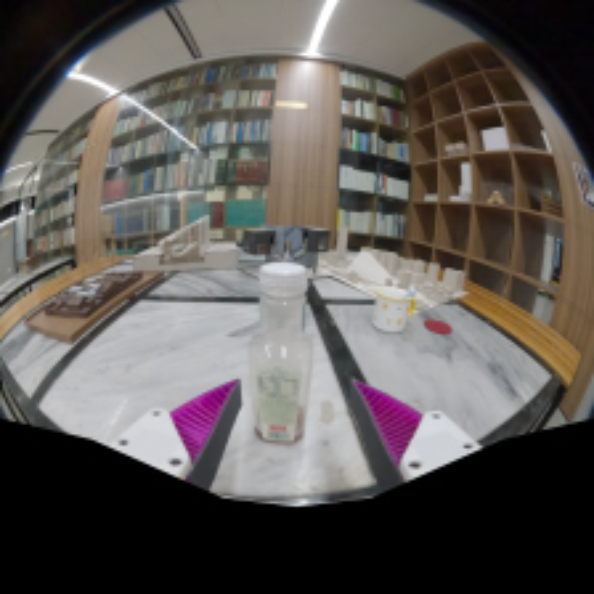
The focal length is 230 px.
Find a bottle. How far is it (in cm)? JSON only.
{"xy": [282, 351], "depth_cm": 20.0}
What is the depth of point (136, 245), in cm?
231.6
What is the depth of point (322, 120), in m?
2.037
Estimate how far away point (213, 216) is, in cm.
234.1
